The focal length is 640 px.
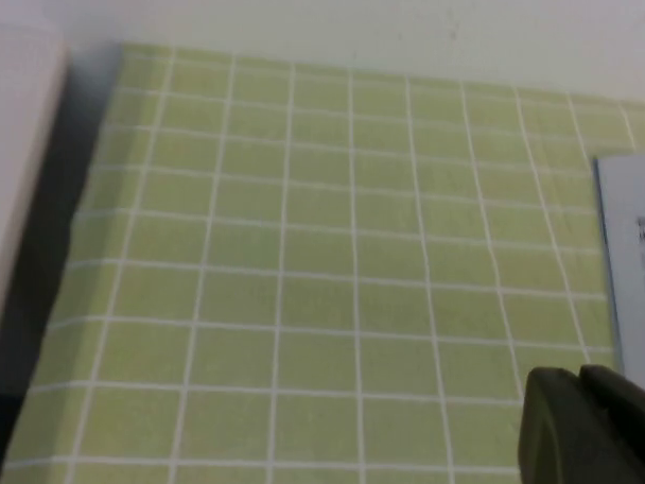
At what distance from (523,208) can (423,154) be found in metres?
0.09

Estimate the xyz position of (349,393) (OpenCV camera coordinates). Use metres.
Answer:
(0.016, 0.092, 0.390)

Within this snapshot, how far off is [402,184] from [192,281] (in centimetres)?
19.2

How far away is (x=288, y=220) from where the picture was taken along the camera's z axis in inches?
18.65

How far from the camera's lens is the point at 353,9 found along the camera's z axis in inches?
22.05

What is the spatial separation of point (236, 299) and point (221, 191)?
0.325 feet

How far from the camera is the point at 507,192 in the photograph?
534 mm

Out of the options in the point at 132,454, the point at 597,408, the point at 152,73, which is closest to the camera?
the point at 597,408

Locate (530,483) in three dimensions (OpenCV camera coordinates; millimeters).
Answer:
(35, 41, 108)

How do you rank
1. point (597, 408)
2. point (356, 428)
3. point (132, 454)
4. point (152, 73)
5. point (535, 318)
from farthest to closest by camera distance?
point (152, 73)
point (535, 318)
point (356, 428)
point (132, 454)
point (597, 408)

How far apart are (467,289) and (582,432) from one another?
37.9 centimetres

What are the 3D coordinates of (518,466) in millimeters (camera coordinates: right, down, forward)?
(115, 132, 378)

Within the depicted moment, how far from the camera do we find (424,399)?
39.5 cm

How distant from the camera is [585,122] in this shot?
0.62 m

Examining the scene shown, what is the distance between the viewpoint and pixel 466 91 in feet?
2.02

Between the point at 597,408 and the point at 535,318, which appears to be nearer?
the point at 597,408

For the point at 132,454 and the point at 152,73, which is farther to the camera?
the point at 152,73

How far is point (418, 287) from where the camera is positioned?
453 millimetres

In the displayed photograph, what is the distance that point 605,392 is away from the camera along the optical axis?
0.10 m

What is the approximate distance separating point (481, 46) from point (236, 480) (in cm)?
43.9

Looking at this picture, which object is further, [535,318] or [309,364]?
[535,318]

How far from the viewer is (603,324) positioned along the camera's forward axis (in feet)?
1.50

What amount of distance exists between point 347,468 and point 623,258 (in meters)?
0.29
